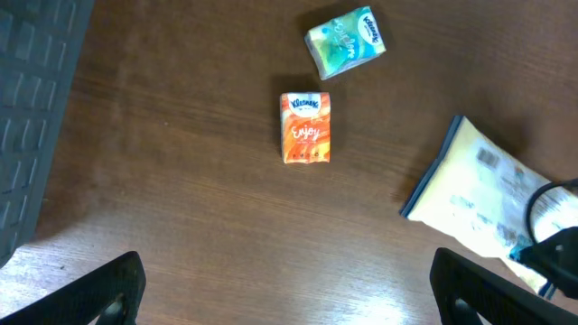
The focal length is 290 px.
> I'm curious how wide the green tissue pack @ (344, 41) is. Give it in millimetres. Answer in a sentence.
The green tissue pack @ (344, 41) is approximately 74 mm in width.
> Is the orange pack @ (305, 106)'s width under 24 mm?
no
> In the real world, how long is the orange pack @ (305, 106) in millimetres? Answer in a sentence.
Physically, the orange pack @ (305, 106) is about 73 mm in length.
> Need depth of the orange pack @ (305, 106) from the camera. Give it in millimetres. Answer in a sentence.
The depth of the orange pack @ (305, 106) is 308 mm.
